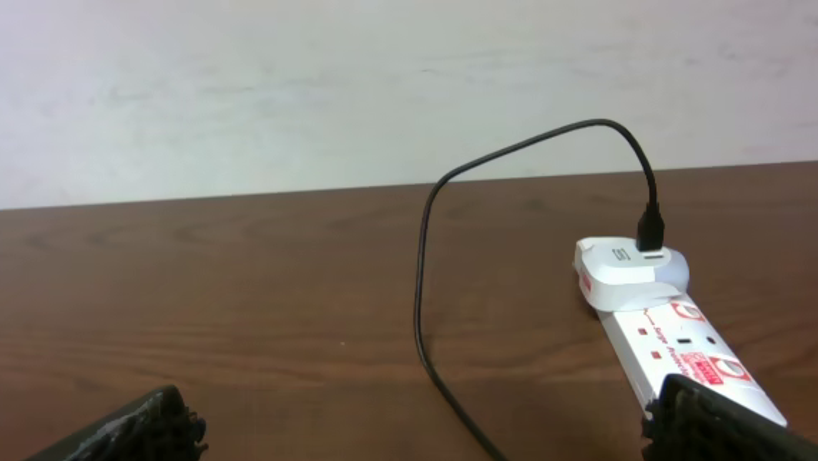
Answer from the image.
Does the end effector need a leftward or rightward shift to align with the black plug?
[a] right
[b] left
[a] right

Along the line the hand is pointing, how far ahead of the fingertips does the black plug lie?
[a] 165 mm
[b] 233 mm
[b] 233 mm

